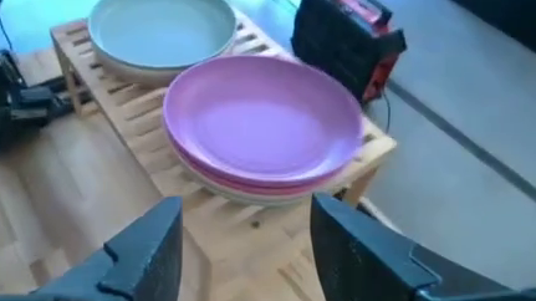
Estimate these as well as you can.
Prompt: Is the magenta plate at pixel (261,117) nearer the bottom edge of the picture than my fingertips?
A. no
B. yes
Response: A

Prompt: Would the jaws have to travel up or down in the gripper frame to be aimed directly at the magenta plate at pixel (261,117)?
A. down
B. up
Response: A

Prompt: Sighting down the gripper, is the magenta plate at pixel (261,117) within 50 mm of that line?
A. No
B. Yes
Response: A

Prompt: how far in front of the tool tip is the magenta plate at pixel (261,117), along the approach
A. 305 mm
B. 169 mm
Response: A

